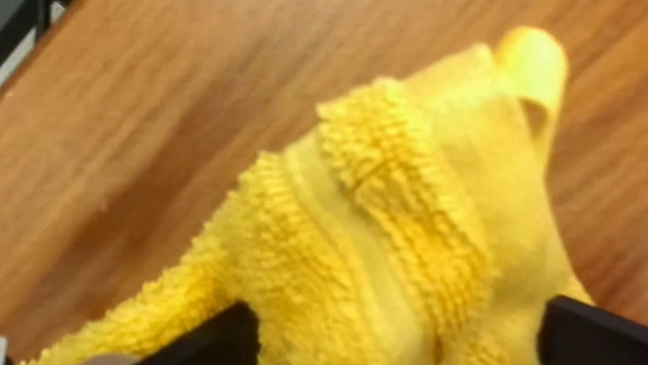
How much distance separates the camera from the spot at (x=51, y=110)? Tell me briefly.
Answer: 14.1 cm, roughly.
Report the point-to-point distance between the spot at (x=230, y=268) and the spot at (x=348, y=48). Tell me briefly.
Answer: Around 6.2 cm, point to point.
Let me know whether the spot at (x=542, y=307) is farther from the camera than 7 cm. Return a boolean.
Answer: True
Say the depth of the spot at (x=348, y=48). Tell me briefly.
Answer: 14.7 cm.
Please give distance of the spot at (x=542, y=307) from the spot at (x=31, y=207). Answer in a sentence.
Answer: I get 12.5 cm.
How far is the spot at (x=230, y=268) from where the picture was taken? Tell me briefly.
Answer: Close to 12.5 cm.
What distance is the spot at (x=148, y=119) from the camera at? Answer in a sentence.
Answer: It's roughly 14.2 cm from the lens.
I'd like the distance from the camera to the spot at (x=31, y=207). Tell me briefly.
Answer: Around 13.9 cm.
